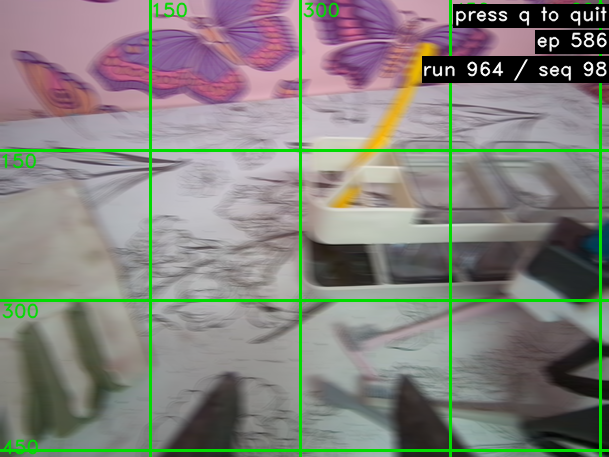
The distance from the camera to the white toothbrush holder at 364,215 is 188 mm.
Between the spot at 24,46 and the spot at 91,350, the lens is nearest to the spot at 91,350.
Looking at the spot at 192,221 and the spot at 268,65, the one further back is the spot at 268,65.
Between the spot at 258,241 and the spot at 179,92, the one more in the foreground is the spot at 258,241.
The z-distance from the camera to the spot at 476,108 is 504 mm.
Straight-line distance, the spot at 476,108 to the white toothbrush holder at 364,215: 461 mm.
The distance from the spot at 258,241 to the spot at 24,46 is 410 mm.
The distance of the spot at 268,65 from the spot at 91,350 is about 441 mm.
